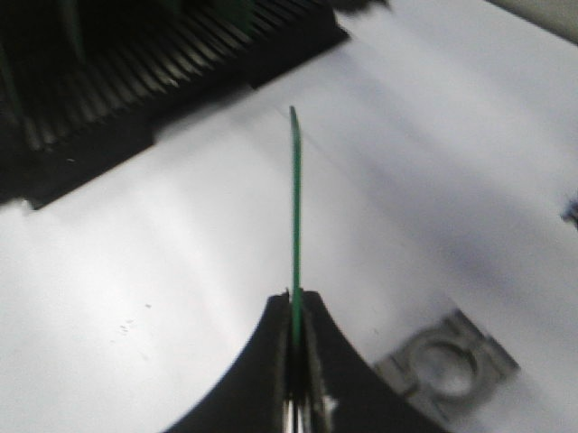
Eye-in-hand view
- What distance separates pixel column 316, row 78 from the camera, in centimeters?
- About 34.7 cm from the camera.
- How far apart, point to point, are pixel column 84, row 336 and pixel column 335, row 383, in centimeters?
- My estimate is 22.0 cm.
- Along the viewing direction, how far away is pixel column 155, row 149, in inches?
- Around 12.8 in.
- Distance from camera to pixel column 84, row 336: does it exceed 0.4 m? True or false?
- false
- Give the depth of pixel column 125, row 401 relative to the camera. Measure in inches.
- Depth: 9.0 in.
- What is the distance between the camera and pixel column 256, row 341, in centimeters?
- Maybe 8.9 cm.
